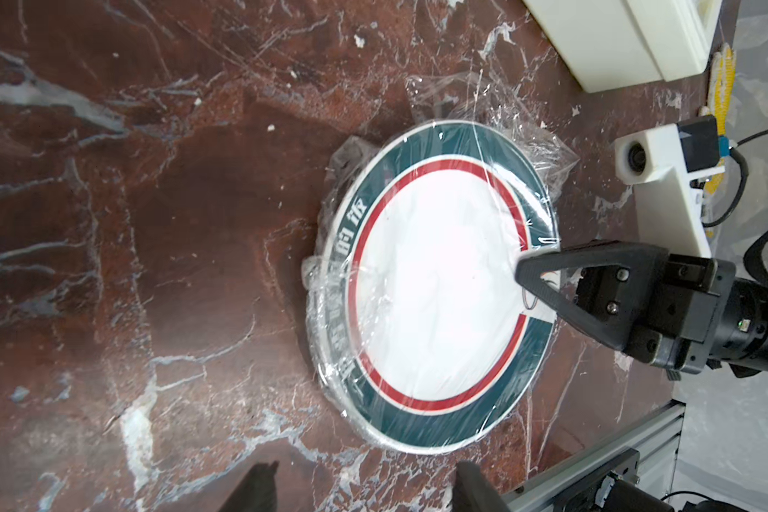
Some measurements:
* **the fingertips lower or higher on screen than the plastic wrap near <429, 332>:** Lower
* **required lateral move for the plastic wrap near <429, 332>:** Right
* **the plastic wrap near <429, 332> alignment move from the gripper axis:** Right 1.6 in, down 1.6 in
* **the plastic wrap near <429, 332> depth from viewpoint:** 8.6 in
